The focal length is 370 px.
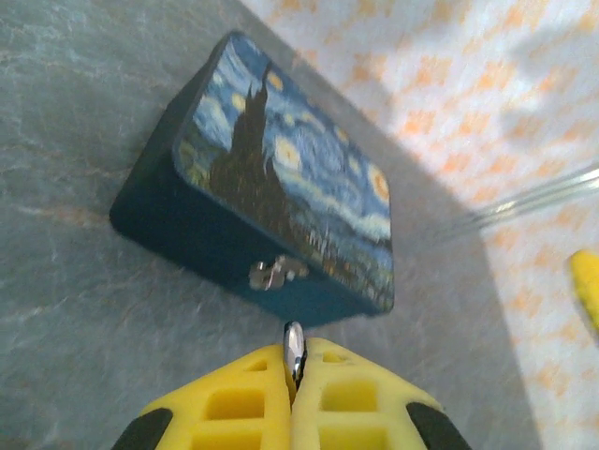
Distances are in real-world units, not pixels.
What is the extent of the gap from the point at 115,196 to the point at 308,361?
0.575ft

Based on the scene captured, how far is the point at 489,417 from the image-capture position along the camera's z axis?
474mm

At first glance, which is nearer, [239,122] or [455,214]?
[239,122]

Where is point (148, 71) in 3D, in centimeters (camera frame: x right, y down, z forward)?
(-10.6, -11.1, 26.3)

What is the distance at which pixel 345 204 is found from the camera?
0.807 feet

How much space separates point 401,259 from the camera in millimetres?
450

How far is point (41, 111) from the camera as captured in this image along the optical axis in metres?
0.197

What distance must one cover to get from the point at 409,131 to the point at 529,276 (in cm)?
40.0

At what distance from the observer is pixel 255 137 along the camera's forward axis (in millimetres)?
200

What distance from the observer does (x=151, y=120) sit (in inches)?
9.82

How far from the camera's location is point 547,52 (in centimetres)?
49.8

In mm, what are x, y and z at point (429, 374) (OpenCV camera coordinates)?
(146, 162, 399)

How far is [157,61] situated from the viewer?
27.3 cm

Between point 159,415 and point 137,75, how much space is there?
25.2 centimetres

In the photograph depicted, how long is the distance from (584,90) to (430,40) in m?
0.270

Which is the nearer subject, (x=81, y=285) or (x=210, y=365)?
(x=81, y=285)

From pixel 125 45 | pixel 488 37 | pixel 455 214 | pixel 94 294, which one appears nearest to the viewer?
pixel 94 294

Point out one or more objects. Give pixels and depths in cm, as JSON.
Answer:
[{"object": "painted box", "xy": [281, 206], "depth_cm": 19.5}, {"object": "key", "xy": [294, 342], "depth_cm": 8.3}, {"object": "small silvery clasp", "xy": [271, 274], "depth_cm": 20.4}]
